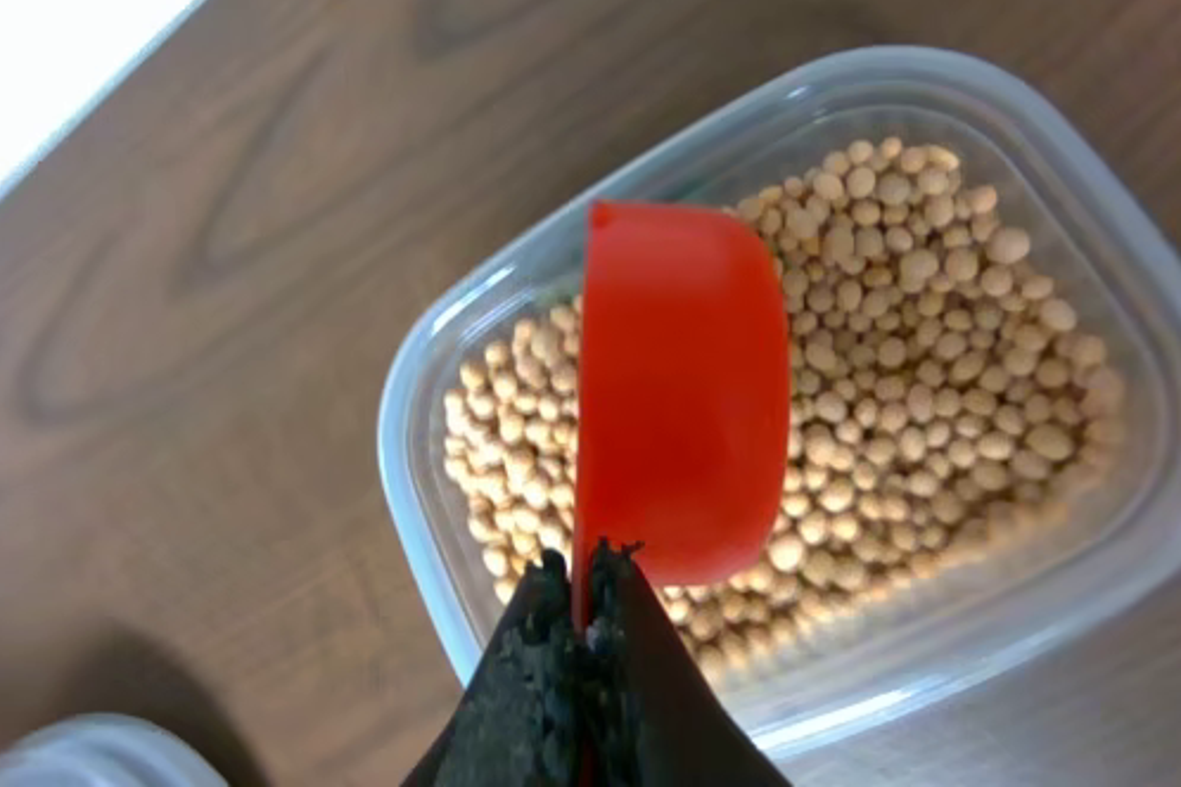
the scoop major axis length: 55 millimetres
